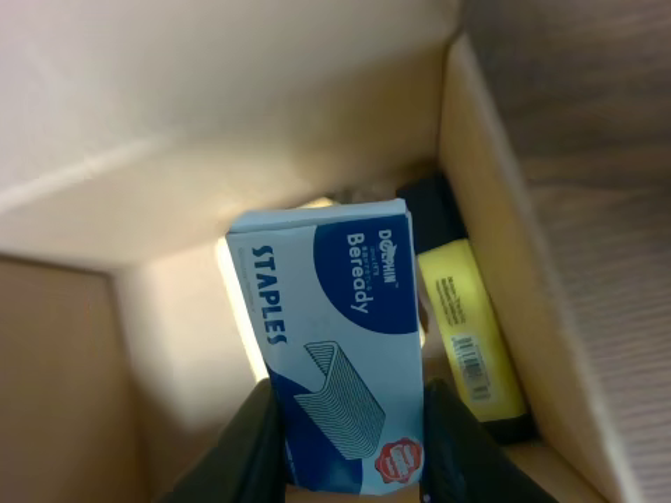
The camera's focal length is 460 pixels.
Estimate the extra distance from the camera to the point at (575, 192) compared with the point at (469, 112). Say it as you would aloud. Seven centimetres
I'd like to know which is nearer the camera: the point at (610, 34) or the point at (80, 140). The point at (80, 140)
What's the z-distance of the point at (208, 197) from the camera? Say it as you would aloud. Eighteen centimetres
How far is the point at (469, 112) from the point at (610, 34)? Say it as you would aloud. Fourteen centimetres
What's the difference between how far the point at (555, 45) is and how far the point at (378, 133) is from the camera? Say it as you would aloud. Five centimetres
What's the distance between the point at (575, 192) and the point at (555, 45)? Say it as you would aloud. Seven centimetres
